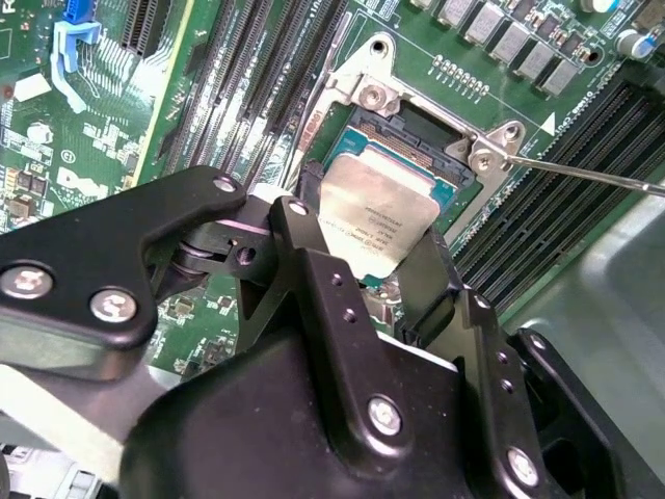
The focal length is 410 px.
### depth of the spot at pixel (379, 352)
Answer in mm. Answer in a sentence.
Seen from the camera, the spot at pixel (379, 352) lies at a depth of 74 mm.

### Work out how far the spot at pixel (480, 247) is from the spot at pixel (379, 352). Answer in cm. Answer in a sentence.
The spot at pixel (379, 352) lies at a distance from the spot at pixel (480, 247) of about 11 cm.

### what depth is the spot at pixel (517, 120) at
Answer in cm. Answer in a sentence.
The spot at pixel (517, 120) lies at roughly 14 cm from the camera.

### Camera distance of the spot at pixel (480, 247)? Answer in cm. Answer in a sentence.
Relative to the camera, the spot at pixel (480, 247) sits at a depth of 17 cm.

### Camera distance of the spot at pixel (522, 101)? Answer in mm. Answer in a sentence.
In camera coordinates, the spot at pixel (522, 101) has a depth of 138 mm.

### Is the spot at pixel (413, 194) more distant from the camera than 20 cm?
nope

